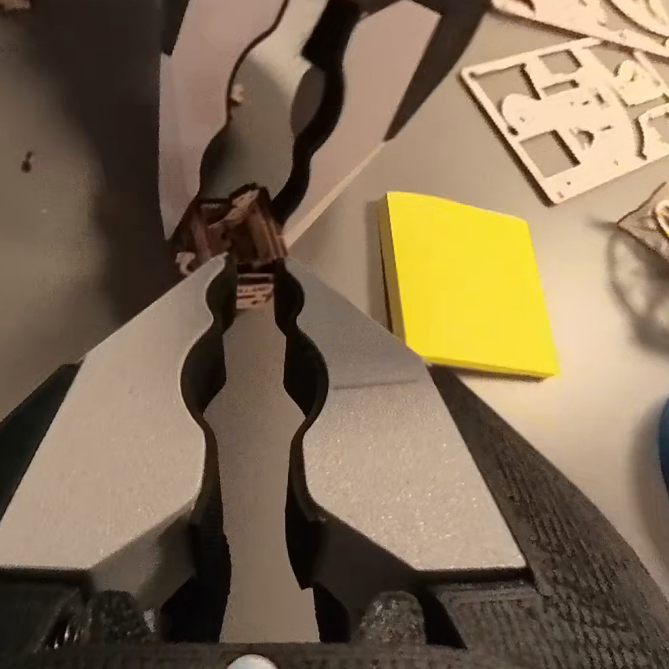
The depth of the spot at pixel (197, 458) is 0.08 meters.
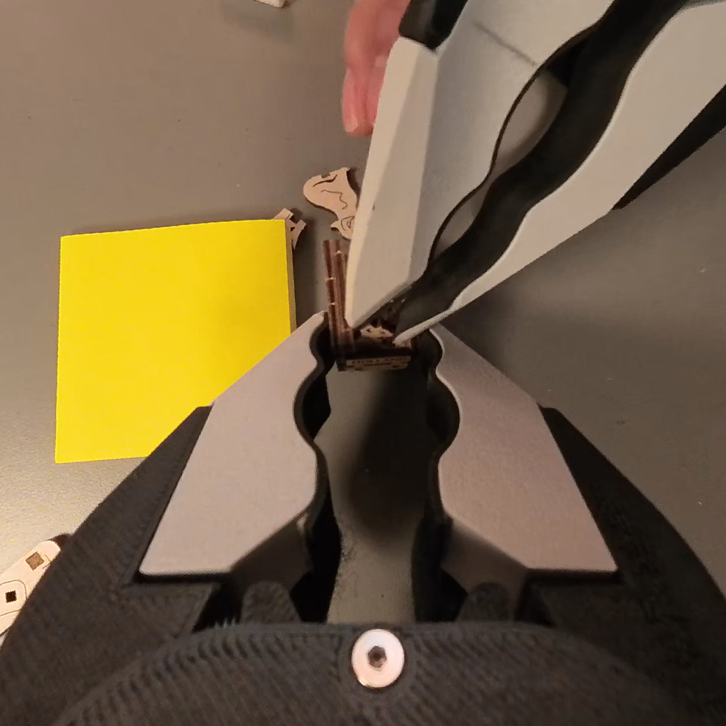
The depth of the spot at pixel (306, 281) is 0.16 meters.
